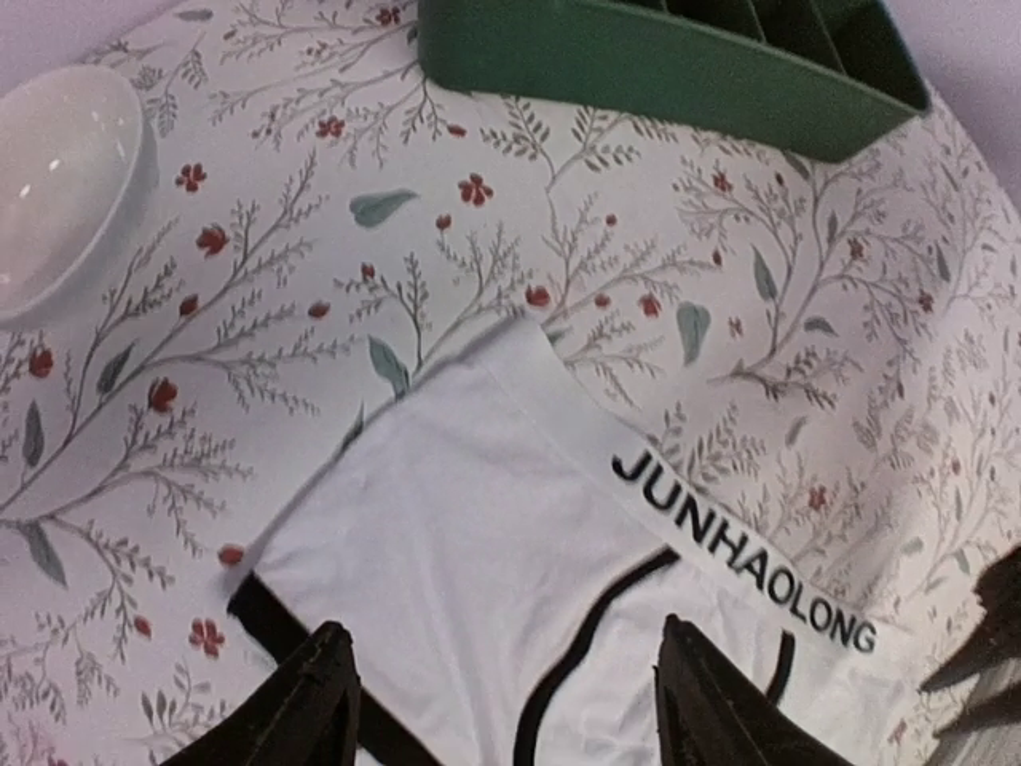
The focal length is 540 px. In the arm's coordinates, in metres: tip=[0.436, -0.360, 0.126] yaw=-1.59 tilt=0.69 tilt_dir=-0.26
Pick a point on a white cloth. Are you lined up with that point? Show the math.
White cloth: at (465, 544)
Where the gripper would land if lowered straight down: (449, 568)
Offset right in the image ≈ 0.006 m
Offset up in the image ≈ 0.010 m
Image right, in the arm's axes = (cos(yaw), sin(yaw)) = (cos(-1.59), sin(-1.59)) = (-0.019, -1.000)
Image up, in the arm's axes = (-sin(yaw), cos(yaw)) = (1.000, -0.019)
Move = offset right × image right + offset up × image up = 0.006 × (-0.019, -1.000) + 0.010 × (1.000, -0.019) = (0.010, -0.006) m
Goal = tip + move = (0.436, -0.360) + (0.010, -0.006) = (0.446, -0.366) m
Length of the move = √(0.010² + (-0.006)²) = 0.012 m
Lined up (within 0.02 m)? 0.012 < 0.02, so yes
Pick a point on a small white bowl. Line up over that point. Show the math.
Small white bowl: at (64, 177)
Where the gripper would land if lowered straight down: (449, 568)
Offset right in the image ≈ -0.192 m
Offset up in the image ≈ 0.162 m
Image right, in the arm's axes = (cos(yaw), sin(yaw)) = (cos(-1.59), sin(-1.59)) = (-0.019, -1.000)
Image up, in the arm's axes = (-sin(yaw), cos(yaw)) = (1.000, -0.019)
Move = offset right × image right + offset up × image up = -0.192 × (-0.019, -1.000) + 0.162 × (1.000, -0.019) = (0.166, 0.189) m
Goal = tip + move = (0.436, -0.360) + (0.166, 0.189) = (0.602, -0.171) m
Length of the move = √(0.166² + 0.189²) = 0.252 m
Already lined up (within 0.02 m)? 0.252 ≥ 0.02, so no
